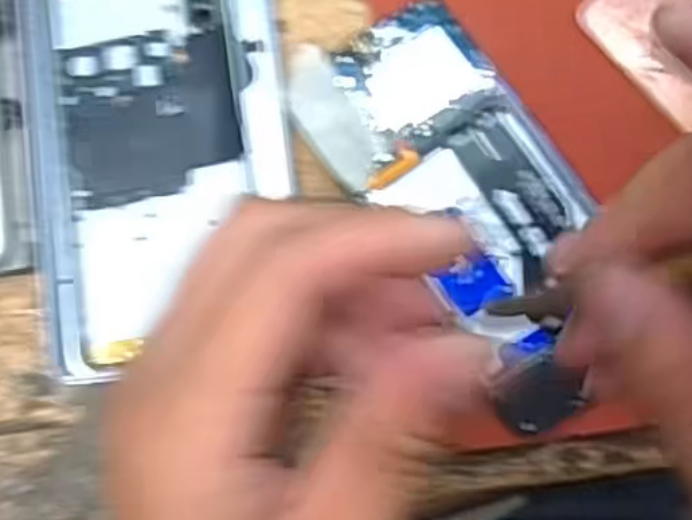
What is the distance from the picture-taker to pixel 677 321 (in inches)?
7.77

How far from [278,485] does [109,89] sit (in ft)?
0.69

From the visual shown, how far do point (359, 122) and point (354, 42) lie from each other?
0.03m

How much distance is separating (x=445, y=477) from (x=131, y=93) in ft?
0.63

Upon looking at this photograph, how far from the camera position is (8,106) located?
328 mm

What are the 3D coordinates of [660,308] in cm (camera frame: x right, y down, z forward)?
(6.7, 1.0, 19.9)

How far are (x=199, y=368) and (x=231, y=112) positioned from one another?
0.585ft

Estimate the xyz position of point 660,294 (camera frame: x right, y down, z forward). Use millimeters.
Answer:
(67, 7, 199)

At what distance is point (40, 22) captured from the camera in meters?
0.33

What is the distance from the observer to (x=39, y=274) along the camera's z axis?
0.32m

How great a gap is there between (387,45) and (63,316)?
6.49 inches

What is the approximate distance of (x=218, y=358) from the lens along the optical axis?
0.17 m

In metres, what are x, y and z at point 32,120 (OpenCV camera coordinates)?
(-0.125, -0.056, 0.328)

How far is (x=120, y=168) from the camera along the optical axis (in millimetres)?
335

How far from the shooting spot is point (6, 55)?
329 mm

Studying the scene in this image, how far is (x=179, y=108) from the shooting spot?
1.099ft

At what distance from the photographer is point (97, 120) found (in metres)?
0.34

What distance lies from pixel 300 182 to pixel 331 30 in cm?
6.4
